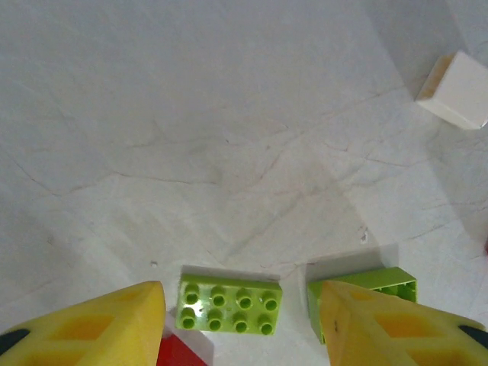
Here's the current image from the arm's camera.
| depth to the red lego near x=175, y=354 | 18 cm |
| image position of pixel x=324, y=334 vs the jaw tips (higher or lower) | lower |
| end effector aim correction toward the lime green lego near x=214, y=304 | left by 2 cm and down by 7 cm |
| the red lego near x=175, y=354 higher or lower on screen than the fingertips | lower |
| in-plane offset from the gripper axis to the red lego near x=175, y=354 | left by 4 cm and down by 10 cm |
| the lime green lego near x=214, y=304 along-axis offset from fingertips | 6 cm |
